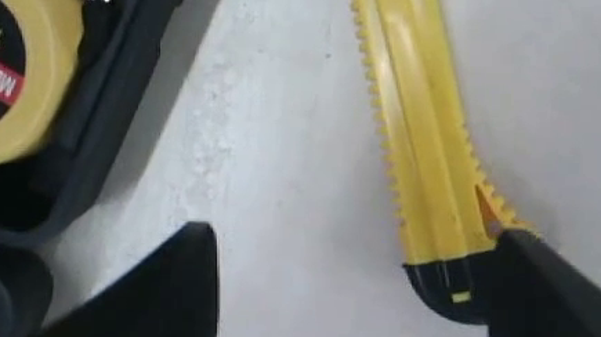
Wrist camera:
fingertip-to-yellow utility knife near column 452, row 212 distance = 0.069 metres
